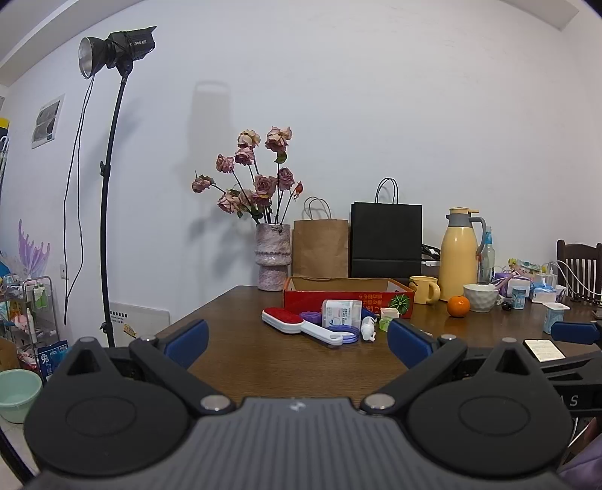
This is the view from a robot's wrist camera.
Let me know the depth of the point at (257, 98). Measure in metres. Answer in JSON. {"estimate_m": 1.079}
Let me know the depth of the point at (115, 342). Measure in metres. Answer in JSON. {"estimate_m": 1.203}
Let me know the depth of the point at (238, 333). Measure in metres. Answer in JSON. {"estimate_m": 0.558}
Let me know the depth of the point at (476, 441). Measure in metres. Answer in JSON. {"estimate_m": 0.039}
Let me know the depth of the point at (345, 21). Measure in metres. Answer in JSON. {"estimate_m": 1.019}
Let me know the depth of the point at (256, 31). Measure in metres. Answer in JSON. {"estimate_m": 1.062}
